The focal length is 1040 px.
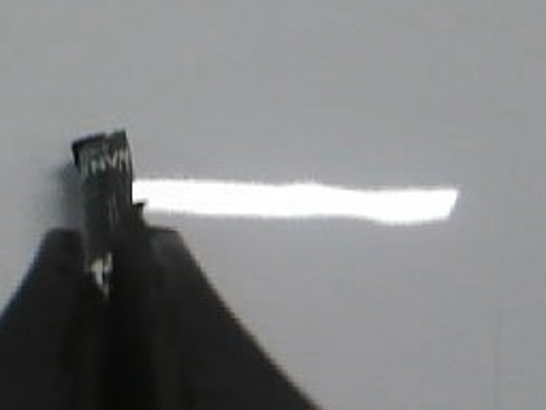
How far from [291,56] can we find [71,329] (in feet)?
1.087

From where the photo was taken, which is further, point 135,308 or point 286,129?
point 286,129

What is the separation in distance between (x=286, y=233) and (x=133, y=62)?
0.295 ft

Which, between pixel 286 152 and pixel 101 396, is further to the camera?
pixel 286 152

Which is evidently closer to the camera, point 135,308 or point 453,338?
point 135,308

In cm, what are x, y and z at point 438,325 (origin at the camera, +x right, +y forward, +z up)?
(6.3, 43.2, -4.5)

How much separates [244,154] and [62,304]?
0.315m

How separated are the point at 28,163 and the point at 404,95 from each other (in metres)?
0.153

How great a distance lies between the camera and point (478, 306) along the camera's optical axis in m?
0.435

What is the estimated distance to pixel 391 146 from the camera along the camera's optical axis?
0.429 meters

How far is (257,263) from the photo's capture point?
0.416 metres

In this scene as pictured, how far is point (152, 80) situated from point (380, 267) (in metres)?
0.115

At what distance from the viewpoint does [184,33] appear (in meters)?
0.412

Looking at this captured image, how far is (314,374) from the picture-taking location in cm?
42.0

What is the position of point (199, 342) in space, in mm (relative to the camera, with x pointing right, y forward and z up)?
(-7, 96, -12)

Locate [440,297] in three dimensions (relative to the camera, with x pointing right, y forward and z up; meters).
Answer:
(0.064, 0.432, -0.035)

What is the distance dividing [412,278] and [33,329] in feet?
1.119

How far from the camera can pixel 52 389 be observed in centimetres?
8.6

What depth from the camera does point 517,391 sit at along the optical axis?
0.437m

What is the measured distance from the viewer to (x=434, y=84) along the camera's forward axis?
43.4 centimetres

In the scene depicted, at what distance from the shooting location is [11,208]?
15.58 inches
